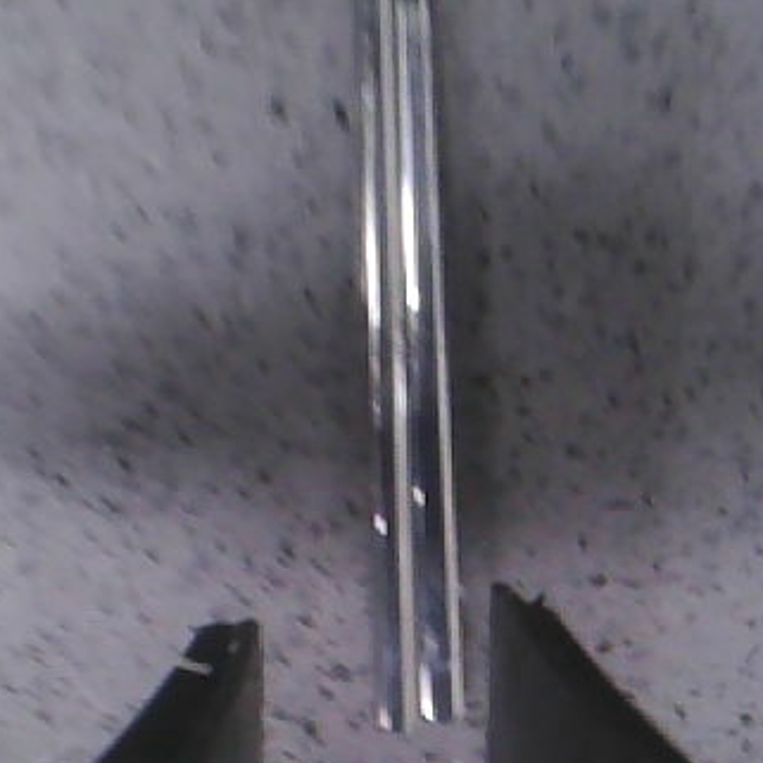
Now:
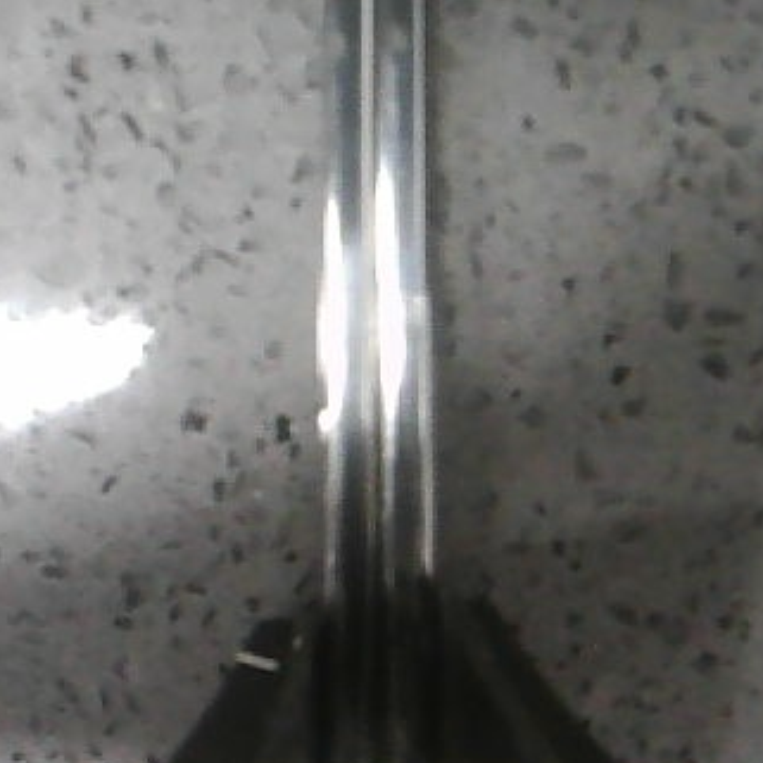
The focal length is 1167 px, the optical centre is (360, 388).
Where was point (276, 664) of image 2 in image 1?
on the gripper
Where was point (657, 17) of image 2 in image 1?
out of view
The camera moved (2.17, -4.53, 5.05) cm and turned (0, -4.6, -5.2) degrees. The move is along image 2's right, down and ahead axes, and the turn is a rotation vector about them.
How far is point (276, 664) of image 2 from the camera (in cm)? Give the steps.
Match in image 1: it moves with the camera, so can't triangulate
Estimated depth: about 10.1 cm
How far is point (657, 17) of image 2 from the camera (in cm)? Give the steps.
Match in image 1: out of view, so can't triangulate
Estimated depth: about 11.2 cm
